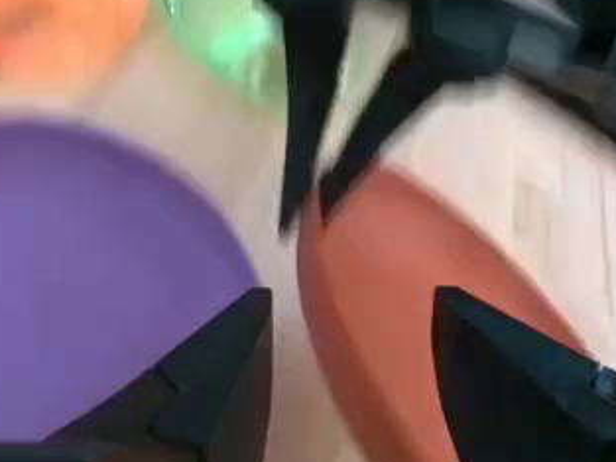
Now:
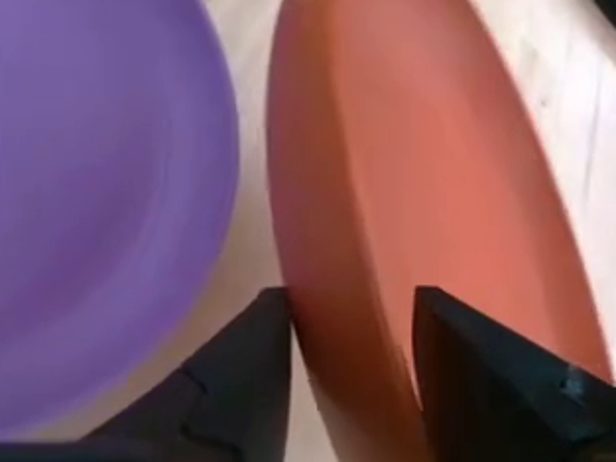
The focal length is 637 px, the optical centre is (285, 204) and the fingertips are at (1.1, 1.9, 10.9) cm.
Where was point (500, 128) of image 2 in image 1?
[490, 276]
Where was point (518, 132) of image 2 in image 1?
[506, 275]
